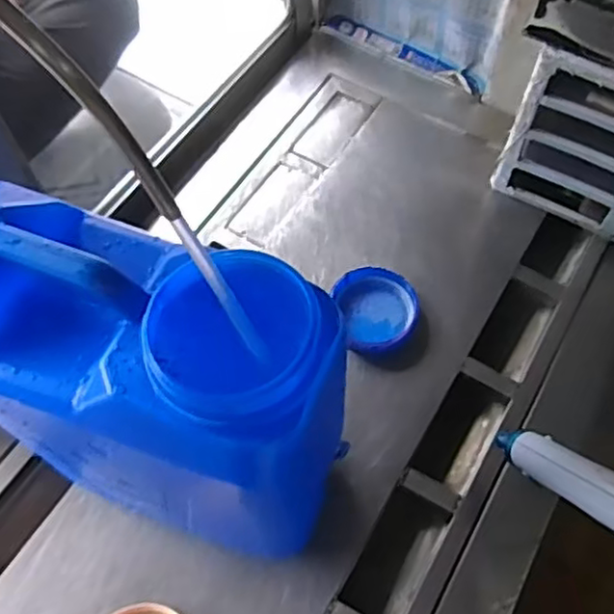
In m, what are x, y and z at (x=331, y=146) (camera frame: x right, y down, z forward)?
(0.048, -0.266, 1.102)

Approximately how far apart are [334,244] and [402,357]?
211 mm

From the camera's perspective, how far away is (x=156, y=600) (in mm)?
768

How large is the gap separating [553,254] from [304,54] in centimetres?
60.5

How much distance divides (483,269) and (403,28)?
1.655 ft

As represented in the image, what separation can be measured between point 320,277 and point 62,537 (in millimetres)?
460

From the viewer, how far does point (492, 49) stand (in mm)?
1090

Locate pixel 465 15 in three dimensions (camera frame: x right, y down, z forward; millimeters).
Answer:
(266, -480, 1070)

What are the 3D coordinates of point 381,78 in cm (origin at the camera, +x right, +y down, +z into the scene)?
(14.1, -41.2, 118.6)

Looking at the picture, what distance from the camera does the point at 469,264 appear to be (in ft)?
3.20

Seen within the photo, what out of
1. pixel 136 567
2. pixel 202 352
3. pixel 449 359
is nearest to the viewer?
pixel 202 352

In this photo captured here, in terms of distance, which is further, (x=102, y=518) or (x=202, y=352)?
(x=102, y=518)

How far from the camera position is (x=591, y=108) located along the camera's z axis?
0.85m

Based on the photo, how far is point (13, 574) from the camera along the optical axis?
31.50 inches

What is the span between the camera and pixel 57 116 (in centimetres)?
102.3

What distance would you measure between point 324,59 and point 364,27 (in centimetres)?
9.5

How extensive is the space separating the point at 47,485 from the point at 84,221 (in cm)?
41.7

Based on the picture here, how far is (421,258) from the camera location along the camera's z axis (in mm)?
982

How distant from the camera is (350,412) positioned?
2.811ft

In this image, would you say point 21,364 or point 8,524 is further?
point 8,524

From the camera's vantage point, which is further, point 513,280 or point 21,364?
point 513,280

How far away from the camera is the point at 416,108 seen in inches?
44.79

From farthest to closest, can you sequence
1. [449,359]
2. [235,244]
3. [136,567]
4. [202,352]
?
[235,244] > [449,359] > [136,567] > [202,352]
